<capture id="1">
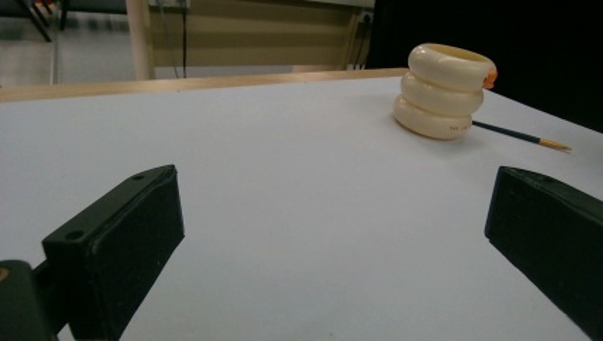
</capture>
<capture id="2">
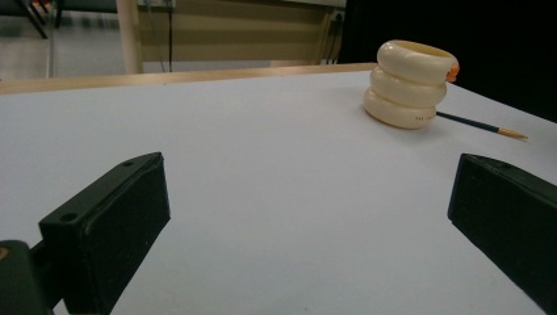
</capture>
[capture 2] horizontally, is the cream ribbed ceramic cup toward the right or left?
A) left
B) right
B
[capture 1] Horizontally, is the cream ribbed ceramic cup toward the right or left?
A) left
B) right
B
